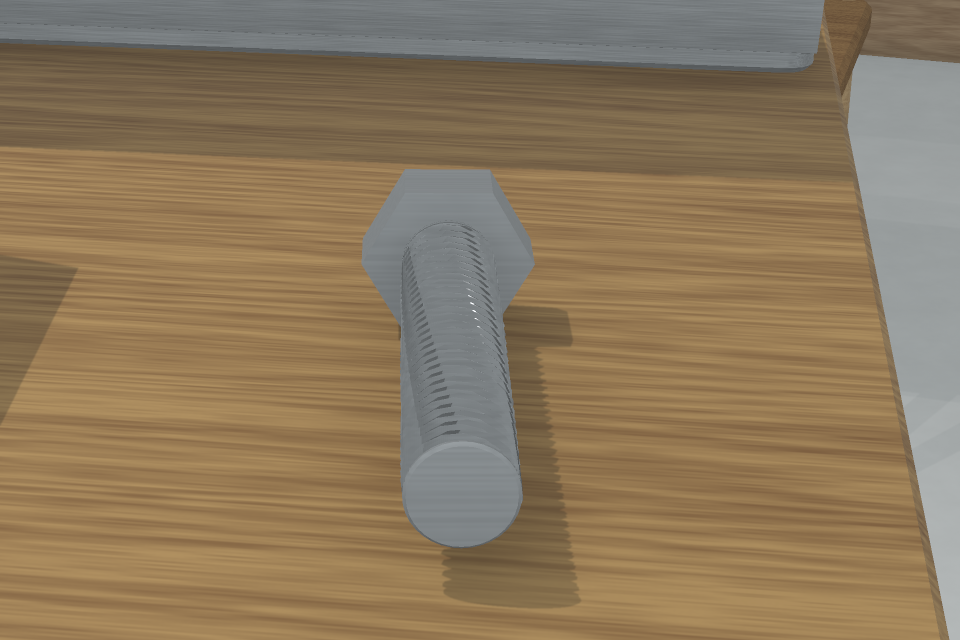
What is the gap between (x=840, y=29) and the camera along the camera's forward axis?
77.57 inches

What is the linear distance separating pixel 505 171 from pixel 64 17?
18.0 cm

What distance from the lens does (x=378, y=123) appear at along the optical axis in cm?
55.0

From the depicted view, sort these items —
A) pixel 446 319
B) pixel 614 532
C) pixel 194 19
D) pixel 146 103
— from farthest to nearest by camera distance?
pixel 194 19 > pixel 146 103 > pixel 446 319 > pixel 614 532

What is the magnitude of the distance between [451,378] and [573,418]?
5.1 centimetres

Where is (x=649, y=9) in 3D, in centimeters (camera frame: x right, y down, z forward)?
(5.1, -9.4, 59.3)

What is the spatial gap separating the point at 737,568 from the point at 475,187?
0.114 m

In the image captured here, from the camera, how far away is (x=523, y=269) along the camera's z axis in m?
0.408

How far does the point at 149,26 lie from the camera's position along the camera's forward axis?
61.5 cm

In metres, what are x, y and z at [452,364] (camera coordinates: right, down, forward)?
(-0.005, 0.008, 0.338)

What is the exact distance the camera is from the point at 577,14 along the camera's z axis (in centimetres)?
59.7

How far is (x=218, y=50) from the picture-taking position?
619mm

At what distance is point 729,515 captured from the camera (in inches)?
13.41

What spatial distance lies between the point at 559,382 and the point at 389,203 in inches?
2.15

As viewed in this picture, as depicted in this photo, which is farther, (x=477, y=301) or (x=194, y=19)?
(x=194, y=19)

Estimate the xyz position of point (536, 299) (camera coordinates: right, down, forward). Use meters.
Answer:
(0.012, -0.005, 0.431)

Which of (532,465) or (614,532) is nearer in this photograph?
(614,532)

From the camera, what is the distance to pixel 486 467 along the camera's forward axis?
0.310 meters

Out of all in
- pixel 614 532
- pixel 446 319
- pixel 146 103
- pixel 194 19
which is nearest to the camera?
pixel 614 532

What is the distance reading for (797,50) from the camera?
0.601 m

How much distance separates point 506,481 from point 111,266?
0.165m
